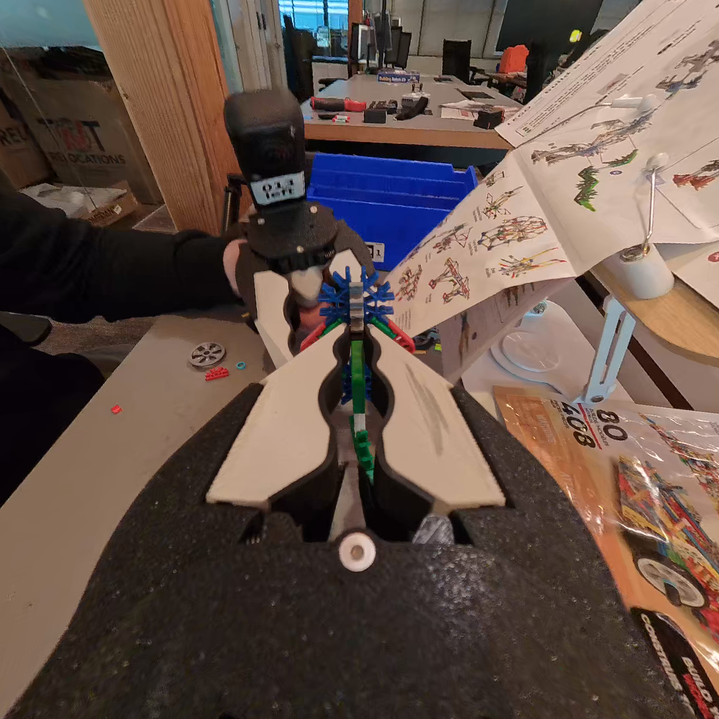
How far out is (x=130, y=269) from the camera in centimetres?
34.2

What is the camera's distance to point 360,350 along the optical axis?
13.6 cm

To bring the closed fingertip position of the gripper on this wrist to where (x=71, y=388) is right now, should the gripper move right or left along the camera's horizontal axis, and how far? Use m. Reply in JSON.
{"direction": "left", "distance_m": 0.377}

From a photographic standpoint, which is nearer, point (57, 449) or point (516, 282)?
point (516, 282)

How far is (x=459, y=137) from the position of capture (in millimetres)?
734

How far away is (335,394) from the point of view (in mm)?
102

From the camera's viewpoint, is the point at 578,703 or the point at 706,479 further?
the point at 706,479

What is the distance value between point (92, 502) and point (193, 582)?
0.267 metres

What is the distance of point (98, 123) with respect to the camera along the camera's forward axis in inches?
84.81

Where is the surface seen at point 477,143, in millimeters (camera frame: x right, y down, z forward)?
(289, -528, 738)

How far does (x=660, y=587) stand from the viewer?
193 mm

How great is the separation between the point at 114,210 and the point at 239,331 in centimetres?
251.8

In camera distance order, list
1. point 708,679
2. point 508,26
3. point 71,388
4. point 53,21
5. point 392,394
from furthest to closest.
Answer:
point 508,26, point 53,21, point 71,388, point 708,679, point 392,394

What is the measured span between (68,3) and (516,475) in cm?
297.2

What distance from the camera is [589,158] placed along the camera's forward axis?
22.4 centimetres

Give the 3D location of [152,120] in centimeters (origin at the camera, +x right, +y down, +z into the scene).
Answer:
(-46.3, -53.4, 67.4)

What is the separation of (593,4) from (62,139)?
6.386 meters

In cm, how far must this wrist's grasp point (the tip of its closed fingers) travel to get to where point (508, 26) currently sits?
675.3

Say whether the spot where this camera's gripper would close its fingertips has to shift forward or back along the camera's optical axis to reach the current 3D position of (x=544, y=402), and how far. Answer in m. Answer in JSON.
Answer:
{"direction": "forward", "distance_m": 0.141}

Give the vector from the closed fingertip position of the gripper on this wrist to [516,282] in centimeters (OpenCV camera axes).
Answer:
(9.4, -3.1, 2.9)

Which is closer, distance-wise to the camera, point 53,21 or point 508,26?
point 53,21

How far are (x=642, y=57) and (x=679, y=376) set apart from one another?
0.311m

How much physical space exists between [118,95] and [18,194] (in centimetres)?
283.5

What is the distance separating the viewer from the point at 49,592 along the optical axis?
0.193m

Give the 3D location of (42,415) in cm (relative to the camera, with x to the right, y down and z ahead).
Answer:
(-35.4, 6.2, 33.7)

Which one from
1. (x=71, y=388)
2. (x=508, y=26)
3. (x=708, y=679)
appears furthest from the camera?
(x=508, y=26)

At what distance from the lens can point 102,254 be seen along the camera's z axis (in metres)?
0.340
